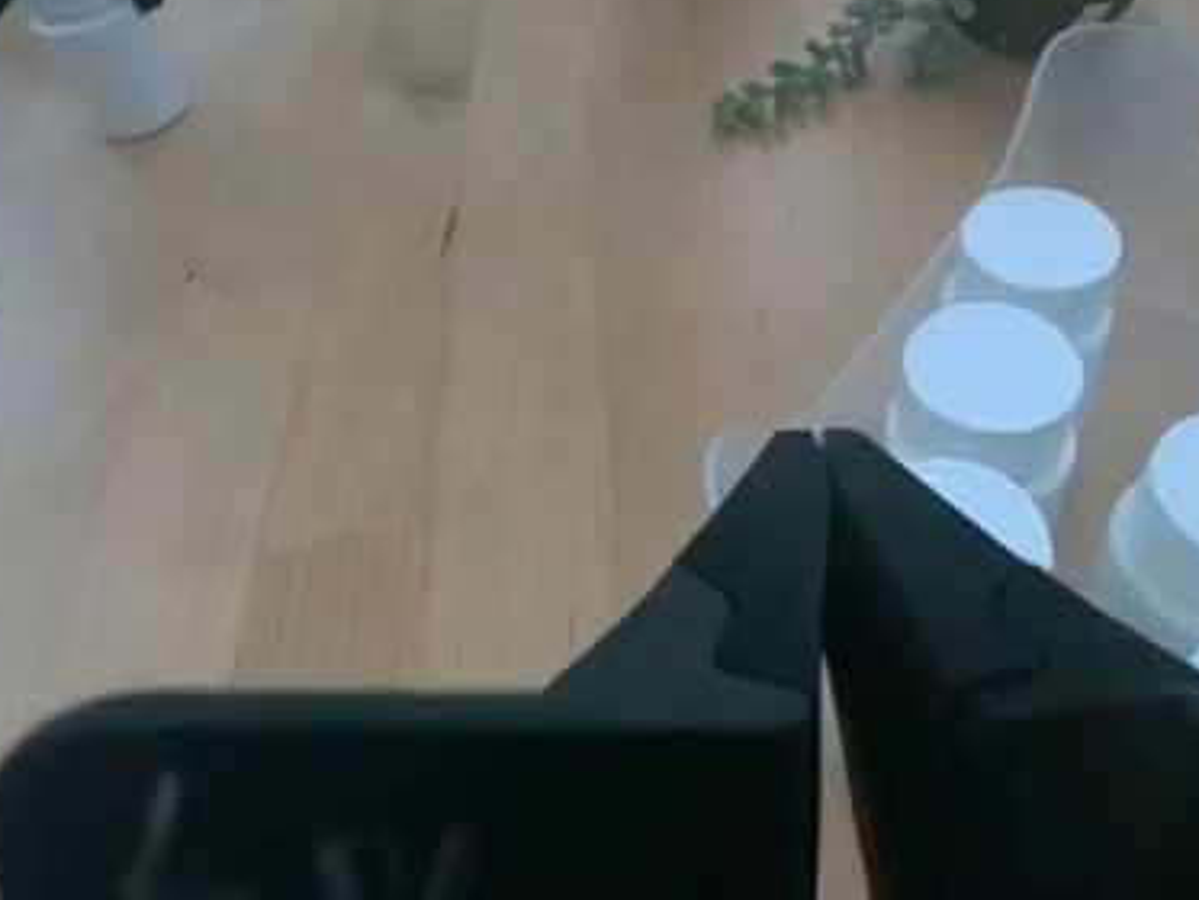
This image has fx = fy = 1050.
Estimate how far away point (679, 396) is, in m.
0.31
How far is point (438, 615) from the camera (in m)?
0.26
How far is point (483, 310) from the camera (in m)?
0.34
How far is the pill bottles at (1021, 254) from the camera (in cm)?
23.3
